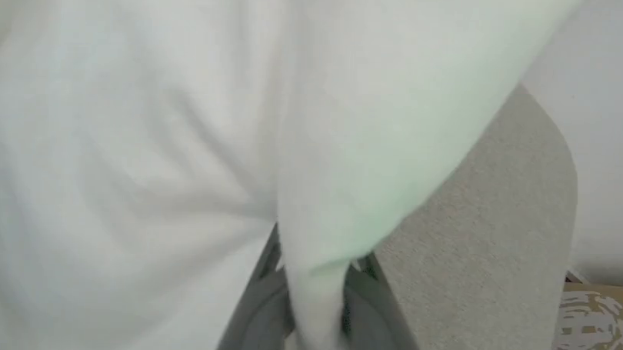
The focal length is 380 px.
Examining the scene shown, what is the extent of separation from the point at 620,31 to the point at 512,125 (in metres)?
0.185

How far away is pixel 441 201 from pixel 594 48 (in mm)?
311

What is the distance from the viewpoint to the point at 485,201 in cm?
27.7

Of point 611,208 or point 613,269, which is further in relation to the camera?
point 613,269

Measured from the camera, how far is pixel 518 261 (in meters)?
0.287

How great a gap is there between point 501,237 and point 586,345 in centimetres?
57.5

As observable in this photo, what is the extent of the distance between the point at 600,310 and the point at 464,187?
2.046ft

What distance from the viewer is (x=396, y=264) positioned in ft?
0.727

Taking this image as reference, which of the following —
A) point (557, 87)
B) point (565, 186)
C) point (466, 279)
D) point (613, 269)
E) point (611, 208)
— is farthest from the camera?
point (613, 269)

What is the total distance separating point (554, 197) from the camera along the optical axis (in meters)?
0.337

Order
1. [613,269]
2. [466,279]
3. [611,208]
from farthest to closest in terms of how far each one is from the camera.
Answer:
1. [613,269]
2. [611,208]
3. [466,279]

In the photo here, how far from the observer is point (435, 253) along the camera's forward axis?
0.240 meters

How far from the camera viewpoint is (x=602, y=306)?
26.23 inches

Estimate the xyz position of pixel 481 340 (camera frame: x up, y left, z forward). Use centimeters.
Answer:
(-11.0, -11.3, 25.0)

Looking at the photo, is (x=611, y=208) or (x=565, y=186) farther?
(x=611, y=208)

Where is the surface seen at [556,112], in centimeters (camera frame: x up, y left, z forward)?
(8.3, -32.5, 49.4)

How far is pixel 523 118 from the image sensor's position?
33.4 centimetres

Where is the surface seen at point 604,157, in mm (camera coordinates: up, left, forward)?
(24, -405, 511)

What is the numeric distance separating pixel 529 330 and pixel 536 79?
32.5cm

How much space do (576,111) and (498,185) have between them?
287mm

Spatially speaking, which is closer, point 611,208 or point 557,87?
point 557,87

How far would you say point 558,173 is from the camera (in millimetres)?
353

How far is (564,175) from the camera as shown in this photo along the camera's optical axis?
1.180 feet
